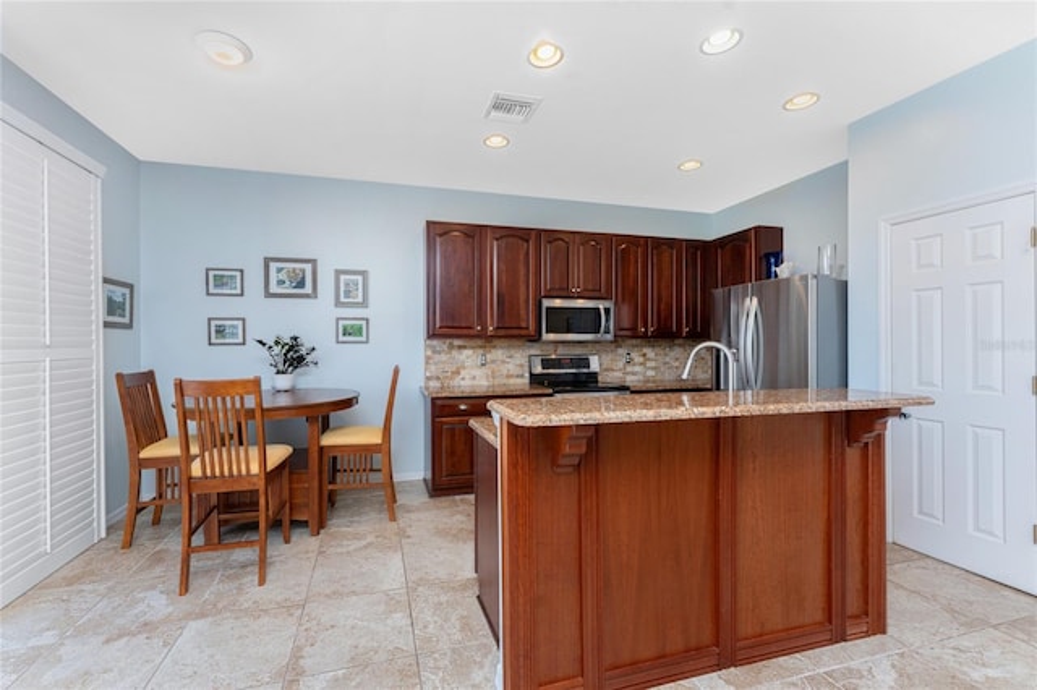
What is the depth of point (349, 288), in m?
4.08
